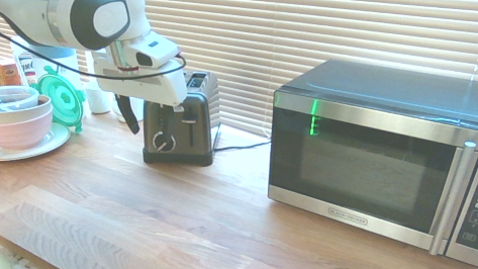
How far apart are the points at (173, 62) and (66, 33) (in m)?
0.185
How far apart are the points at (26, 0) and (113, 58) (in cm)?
15.2
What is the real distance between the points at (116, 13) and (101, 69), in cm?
19.1
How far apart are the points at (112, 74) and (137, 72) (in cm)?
6.8
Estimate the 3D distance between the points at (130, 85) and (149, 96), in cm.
4.3
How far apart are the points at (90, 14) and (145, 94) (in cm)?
20.3
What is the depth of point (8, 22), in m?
0.615
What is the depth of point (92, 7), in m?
0.563
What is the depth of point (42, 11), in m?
0.580
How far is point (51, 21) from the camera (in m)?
0.578
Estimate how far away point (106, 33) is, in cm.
59.4
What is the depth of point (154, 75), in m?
0.711
